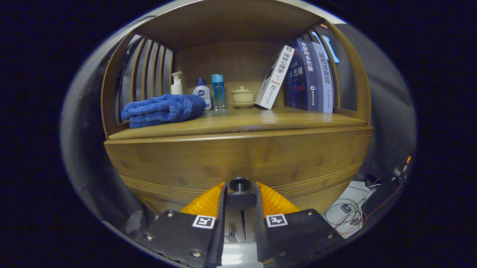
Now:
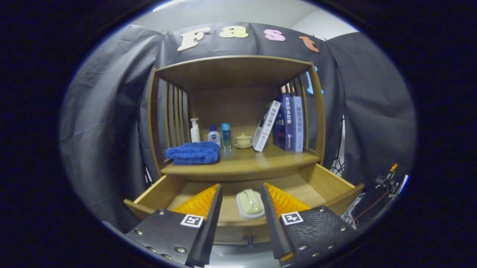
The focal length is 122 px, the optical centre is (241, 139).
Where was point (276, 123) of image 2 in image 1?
[290, 74]
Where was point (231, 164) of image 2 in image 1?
[213, 120]
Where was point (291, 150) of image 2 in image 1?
[317, 109]
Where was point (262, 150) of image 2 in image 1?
[271, 107]
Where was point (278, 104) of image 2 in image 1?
[292, 50]
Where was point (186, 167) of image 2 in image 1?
[141, 129]
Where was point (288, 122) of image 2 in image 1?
[309, 69]
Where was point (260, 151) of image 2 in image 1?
[268, 108]
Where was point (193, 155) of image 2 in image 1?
[152, 106]
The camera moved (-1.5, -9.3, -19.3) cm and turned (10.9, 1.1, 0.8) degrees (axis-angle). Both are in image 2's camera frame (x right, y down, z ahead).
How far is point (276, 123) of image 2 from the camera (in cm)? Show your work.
Match in image 1: (290, 74)
Lens distortion: too large to triangulate
Estimated depth ≈ 60.2 cm
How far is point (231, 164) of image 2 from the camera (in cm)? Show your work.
Match in image 1: (213, 120)
Lens distortion: too large to triangulate
Estimated depth ≈ 39.4 cm
